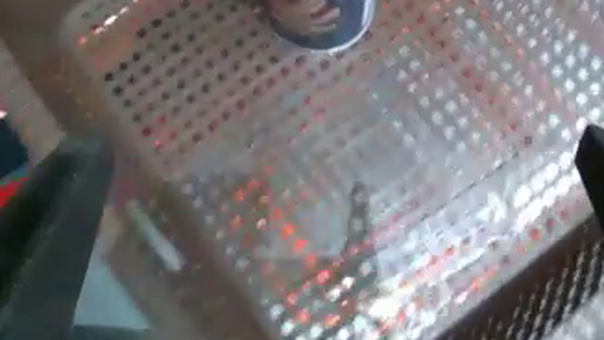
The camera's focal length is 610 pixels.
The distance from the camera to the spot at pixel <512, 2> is 0.365 meters.
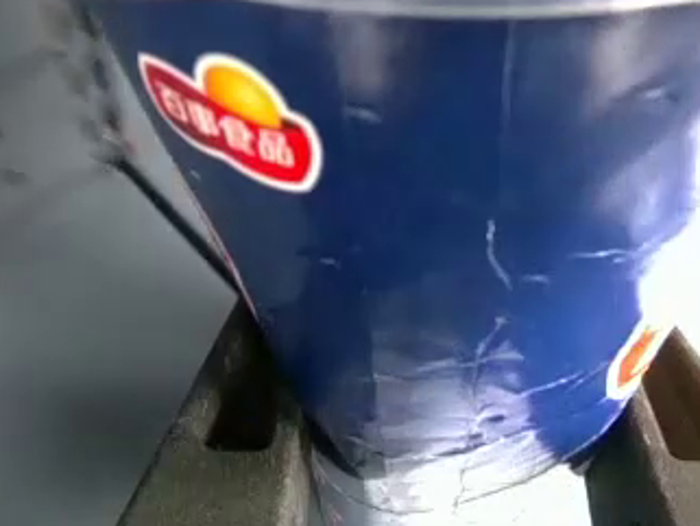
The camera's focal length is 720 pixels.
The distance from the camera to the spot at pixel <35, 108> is 0.218 meters.
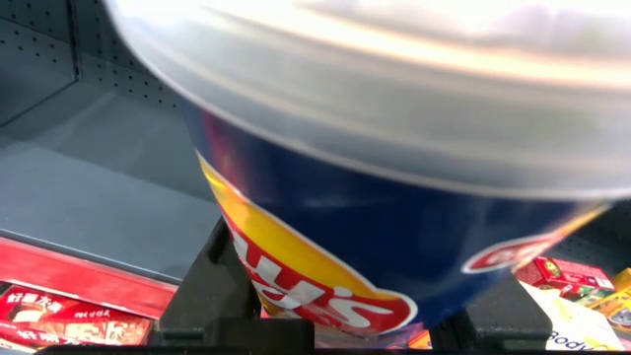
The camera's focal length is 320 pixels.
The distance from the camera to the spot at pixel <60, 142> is 0.392 meters.
